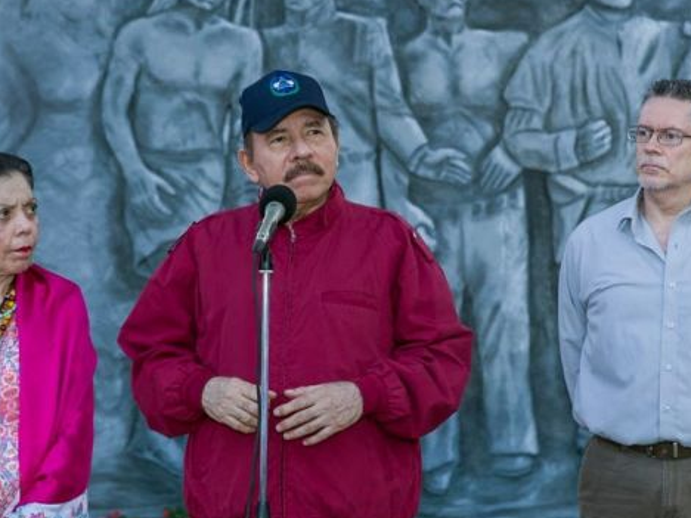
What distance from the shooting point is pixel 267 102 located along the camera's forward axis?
3650 millimetres

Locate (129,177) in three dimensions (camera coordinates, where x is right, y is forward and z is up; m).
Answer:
(-1.08, 7.17, 0.41)

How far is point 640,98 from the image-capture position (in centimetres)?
723

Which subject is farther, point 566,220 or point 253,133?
point 566,220

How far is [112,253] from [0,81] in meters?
1.03

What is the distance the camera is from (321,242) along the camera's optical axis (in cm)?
364

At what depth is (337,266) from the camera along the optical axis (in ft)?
11.8

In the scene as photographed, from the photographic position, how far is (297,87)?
12.0 ft

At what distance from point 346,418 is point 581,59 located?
421cm

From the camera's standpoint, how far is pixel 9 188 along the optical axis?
3.84m

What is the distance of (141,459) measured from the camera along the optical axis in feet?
23.7

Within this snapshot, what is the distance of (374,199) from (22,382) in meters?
3.65

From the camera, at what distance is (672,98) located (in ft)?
13.6

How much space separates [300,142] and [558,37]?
152 inches

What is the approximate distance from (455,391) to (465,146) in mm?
3774

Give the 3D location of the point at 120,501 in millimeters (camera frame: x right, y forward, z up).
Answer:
(-1123, 7158, -1208)

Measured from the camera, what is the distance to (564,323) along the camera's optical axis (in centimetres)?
449

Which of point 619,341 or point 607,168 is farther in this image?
point 607,168

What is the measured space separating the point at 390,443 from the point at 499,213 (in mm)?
3722

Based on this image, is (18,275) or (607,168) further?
(607,168)

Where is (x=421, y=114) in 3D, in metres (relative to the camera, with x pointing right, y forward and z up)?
(0.38, 7.22, 0.73)
